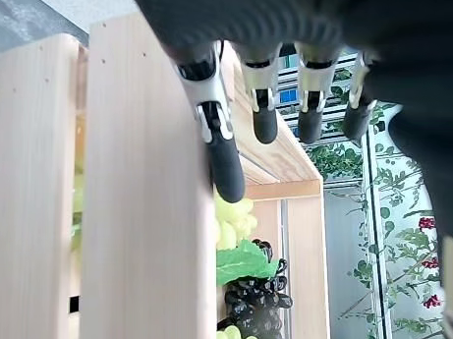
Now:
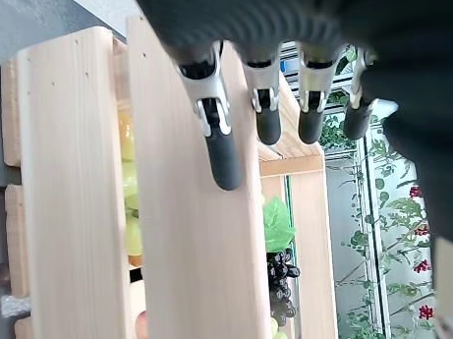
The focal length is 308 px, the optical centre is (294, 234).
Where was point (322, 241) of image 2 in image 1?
[318, 270]
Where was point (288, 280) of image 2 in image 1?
[279, 311]
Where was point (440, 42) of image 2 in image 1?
on the gripper
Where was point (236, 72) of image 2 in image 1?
hidden
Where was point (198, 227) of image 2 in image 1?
[138, 246]
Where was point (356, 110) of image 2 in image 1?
on the gripper
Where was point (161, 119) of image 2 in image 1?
[113, 126]
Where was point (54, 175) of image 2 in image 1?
[4, 184]
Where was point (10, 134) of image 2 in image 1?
out of view
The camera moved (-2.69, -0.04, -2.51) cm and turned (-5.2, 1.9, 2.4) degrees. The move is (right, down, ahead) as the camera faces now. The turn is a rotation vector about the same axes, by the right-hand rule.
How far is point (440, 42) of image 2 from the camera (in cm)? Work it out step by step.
Match in image 1: it moves with the camera, so can't triangulate
Estimated depth: about 5.3 cm
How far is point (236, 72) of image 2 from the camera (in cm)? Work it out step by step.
Match in image 1: hidden, so can't triangulate
Estimated depth: about 16.3 cm
